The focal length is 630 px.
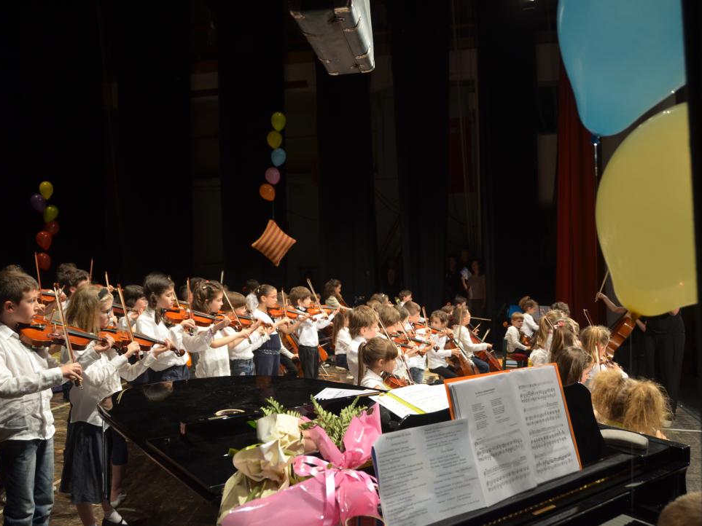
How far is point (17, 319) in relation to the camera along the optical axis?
280cm

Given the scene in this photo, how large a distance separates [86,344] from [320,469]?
243 cm

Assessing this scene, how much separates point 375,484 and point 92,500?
2.11 metres

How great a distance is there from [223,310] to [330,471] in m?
4.63

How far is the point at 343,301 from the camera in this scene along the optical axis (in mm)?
9893

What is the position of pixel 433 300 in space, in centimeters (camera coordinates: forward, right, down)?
(1011, 133, 61)

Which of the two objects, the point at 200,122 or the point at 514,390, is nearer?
the point at 514,390

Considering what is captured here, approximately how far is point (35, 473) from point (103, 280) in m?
9.27

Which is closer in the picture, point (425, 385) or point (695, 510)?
point (695, 510)

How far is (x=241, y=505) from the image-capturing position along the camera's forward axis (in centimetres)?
135

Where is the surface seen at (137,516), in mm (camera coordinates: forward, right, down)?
(2177, -737, 875)

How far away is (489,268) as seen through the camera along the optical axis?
9.83 meters

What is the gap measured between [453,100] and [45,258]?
27.4ft

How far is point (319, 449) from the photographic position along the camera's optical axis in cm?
150

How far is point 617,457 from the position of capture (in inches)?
76.4

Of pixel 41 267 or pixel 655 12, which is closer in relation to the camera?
pixel 655 12

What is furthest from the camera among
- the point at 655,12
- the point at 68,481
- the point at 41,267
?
the point at 41,267

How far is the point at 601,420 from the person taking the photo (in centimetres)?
272

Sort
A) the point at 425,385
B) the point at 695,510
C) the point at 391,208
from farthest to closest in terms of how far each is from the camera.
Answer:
the point at 391,208 → the point at 425,385 → the point at 695,510

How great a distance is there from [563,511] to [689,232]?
832 mm

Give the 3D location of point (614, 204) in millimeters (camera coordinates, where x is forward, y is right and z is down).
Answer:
(1365, 577, -128)

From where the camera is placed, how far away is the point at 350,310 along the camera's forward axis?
19.2 feet

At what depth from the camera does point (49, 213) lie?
34.1 ft
